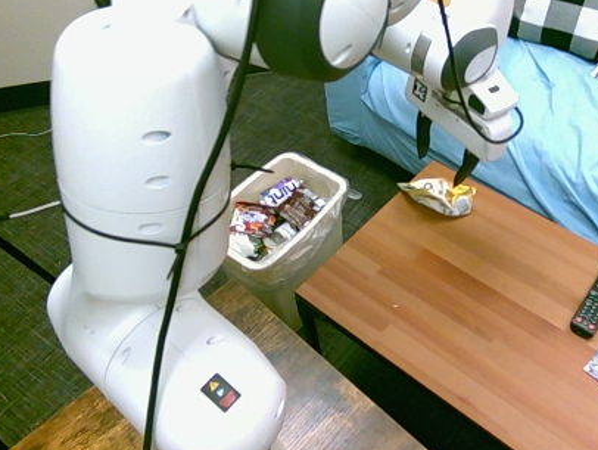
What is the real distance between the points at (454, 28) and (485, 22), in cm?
5.3
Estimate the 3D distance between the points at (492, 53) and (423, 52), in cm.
10.1
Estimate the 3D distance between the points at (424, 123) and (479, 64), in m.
0.237
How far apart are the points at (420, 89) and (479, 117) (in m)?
0.135
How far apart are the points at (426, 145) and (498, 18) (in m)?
0.291
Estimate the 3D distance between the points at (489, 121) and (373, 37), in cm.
20.5
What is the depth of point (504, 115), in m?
0.829
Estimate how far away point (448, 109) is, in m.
0.885
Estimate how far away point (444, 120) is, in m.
0.902
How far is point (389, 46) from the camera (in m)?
0.732
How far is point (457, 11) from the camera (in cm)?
70.8
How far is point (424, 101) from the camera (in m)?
0.921
